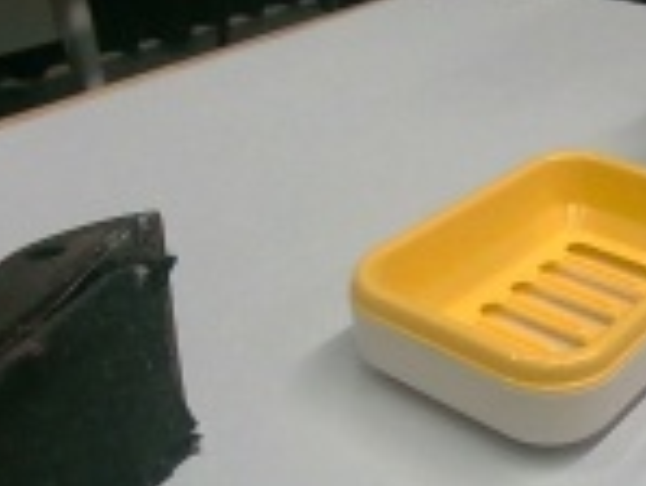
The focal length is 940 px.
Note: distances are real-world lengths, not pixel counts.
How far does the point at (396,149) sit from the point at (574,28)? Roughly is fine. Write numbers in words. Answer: twenty-two centimetres
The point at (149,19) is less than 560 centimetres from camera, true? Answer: yes
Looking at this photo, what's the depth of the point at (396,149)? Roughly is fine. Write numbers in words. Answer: forty-seven centimetres
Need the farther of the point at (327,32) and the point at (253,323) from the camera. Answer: the point at (327,32)
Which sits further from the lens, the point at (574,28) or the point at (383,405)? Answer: the point at (574,28)
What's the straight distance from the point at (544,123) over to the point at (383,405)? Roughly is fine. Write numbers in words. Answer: twenty-three centimetres
